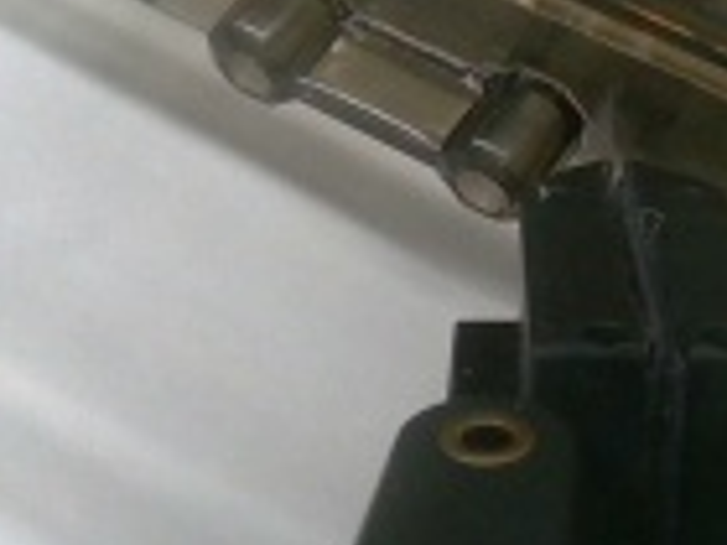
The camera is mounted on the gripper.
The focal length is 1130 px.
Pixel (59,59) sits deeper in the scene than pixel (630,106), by 12.6 centimeters.
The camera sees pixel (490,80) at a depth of 9.1 centimeters.
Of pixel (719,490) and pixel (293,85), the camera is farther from pixel (293,85).
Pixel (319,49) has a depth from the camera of 10.9 centimeters.
